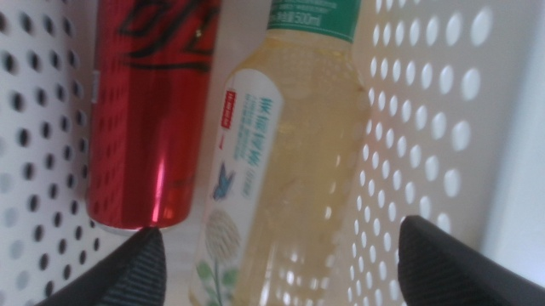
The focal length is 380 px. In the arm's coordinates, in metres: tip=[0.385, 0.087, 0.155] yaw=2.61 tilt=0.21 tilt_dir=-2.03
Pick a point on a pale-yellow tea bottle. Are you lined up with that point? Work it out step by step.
Pale-yellow tea bottle: pixel (281, 161)
Where the gripper would land: (286, 197)
Error right in the picture ~ -0.002 m
Error up in the picture ~ 0.016 m
Picture right, in the arm's axes = (cos(yaw), sin(yaw)) = (cos(2.61), sin(2.61)) = (-0.862, 0.507)
Picture up, in the arm's axes = (-sin(yaw), cos(yaw)) = (-0.507, -0.862)
Move = error right * picture right + error up * picture up = -0.002 * (-0.862, 0.507) + 0.016 * (-0.507, -0.862) = (-0.006, -0.015) m
Goal = tip + move = (0.385, 0.087) + (-0.006, -0.015) = (0.379, 0.072) m
Length of the move = sqrt((-0.006)**2 + (-0.015)**2) = 0.016 m
Lined up (within 0.02 m)? 0.016 < 0.02, so yes
